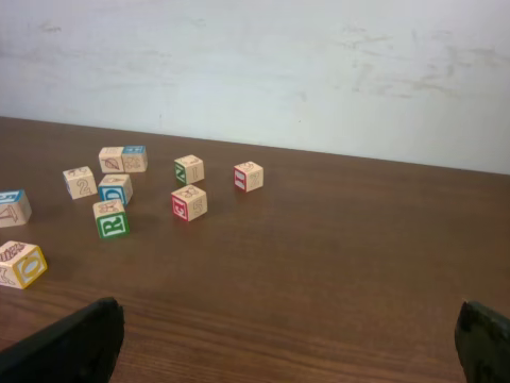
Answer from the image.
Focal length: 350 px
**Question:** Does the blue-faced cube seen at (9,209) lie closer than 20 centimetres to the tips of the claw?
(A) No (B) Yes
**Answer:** A

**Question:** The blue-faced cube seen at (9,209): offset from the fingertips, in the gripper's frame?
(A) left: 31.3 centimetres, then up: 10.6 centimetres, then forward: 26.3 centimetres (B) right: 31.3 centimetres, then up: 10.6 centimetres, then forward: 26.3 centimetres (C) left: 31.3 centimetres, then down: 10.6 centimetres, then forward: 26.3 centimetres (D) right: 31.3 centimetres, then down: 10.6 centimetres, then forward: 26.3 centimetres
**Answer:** C

